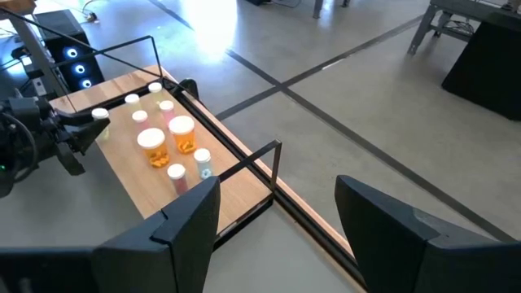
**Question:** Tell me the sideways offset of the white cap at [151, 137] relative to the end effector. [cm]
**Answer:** 19.4 cm to the left

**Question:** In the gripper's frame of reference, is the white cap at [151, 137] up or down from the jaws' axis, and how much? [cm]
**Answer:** 9.2 cm down

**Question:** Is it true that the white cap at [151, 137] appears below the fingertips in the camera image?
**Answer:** No

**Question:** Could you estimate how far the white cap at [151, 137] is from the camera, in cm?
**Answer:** About 45.7 cm

